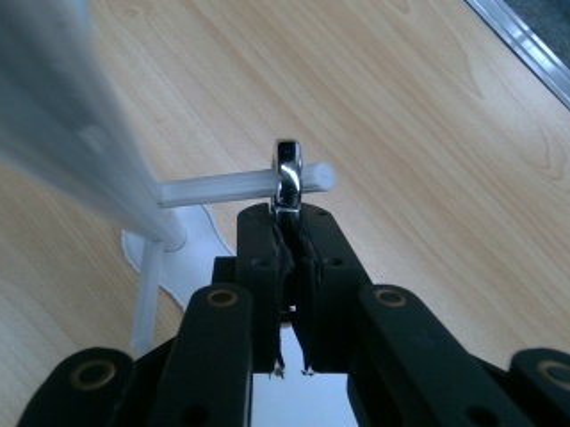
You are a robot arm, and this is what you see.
Please determine how far apart the thin white peg at (x=228, y=187) and the spot at pixel (x=456, y=233) are. A rough figure will do. Write numbers in words. Twenty-two centimetres.
how far the spot at pixel (x=447, y=338) from the spot at pixel (x=246, y=25)
A rough figure will do. Write numbers in words. Twenty-seven centimetres.
Report the depth value at the spot at pixel (x=246, y=25). A rough figure will do. Write numbers in words. Twenty-eight centimetres.
